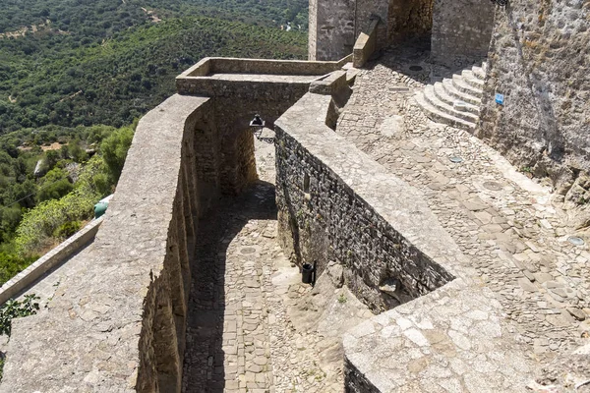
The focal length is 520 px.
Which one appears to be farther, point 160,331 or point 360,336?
point 160,331

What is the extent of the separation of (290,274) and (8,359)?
6649 millimetres

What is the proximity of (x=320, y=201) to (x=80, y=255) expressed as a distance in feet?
26.3

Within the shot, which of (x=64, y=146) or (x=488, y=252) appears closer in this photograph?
(x=488, y=252)

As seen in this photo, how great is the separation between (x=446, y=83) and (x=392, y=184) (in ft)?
17.4

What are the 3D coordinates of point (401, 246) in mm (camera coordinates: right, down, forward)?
(1376, 641, 6703)

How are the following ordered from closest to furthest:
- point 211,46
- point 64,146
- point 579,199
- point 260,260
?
point 579,199
point 260,260
point 64,146
point 211,46

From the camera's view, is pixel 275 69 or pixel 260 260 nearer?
pixel 260 260

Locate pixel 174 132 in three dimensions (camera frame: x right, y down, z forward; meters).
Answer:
(-2.52, -1.35, 10.88)

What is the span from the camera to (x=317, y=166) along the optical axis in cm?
894

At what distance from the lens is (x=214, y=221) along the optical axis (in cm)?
1339

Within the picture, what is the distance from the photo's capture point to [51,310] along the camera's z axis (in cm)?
536

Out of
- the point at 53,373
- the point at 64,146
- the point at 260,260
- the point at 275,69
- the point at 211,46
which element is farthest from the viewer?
the point at 211,46

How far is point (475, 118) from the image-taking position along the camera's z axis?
10.2 metres

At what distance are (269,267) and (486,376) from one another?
23.0ft

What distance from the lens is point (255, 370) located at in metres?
8.55

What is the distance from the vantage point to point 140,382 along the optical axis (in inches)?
198

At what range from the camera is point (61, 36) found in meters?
62.2

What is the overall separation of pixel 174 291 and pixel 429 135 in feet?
18.9

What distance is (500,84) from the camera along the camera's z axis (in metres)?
9.23

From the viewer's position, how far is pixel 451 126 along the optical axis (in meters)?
10.6

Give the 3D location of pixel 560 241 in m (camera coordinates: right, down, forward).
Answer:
(3.66, 0.61, 7.14)

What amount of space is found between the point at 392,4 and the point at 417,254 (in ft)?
36.5
